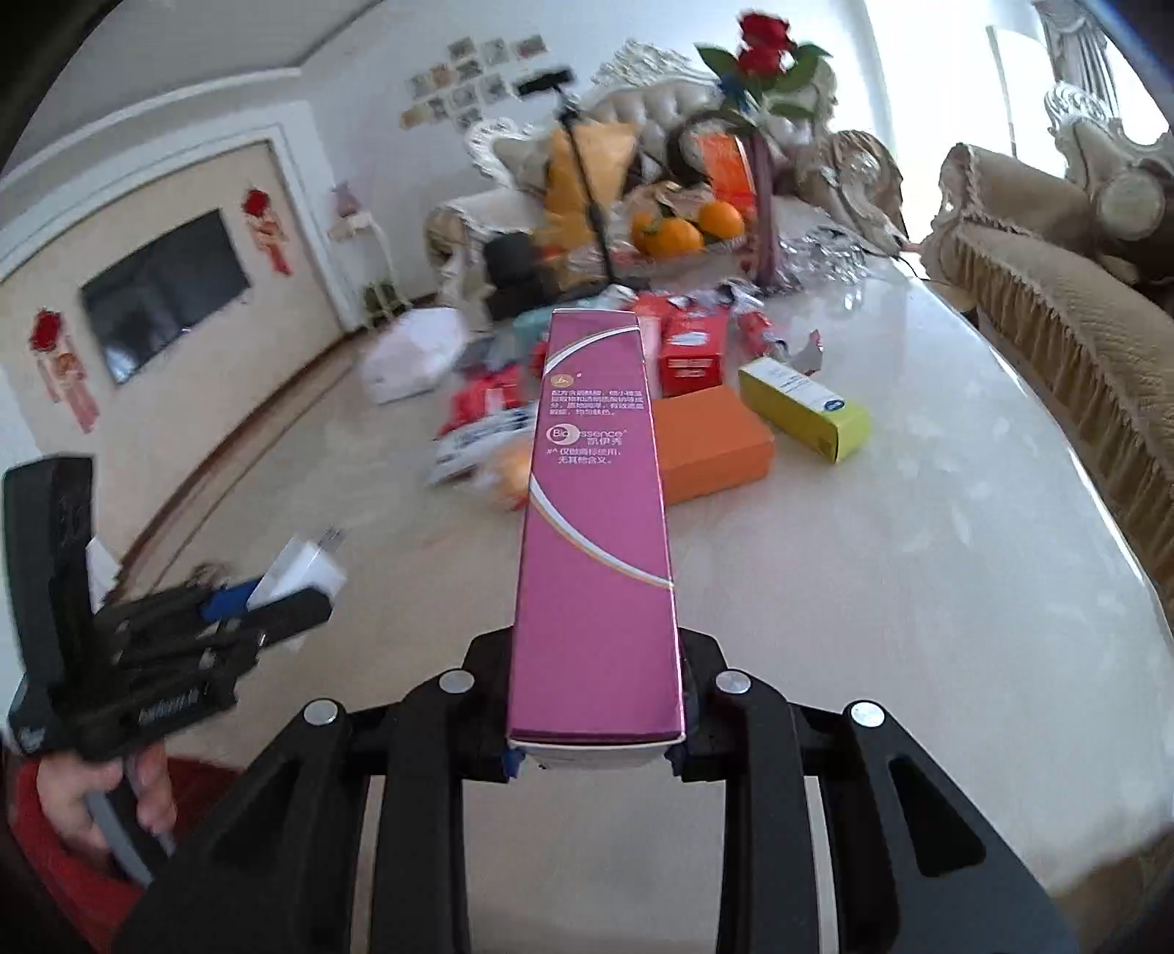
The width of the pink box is 0.029 m.
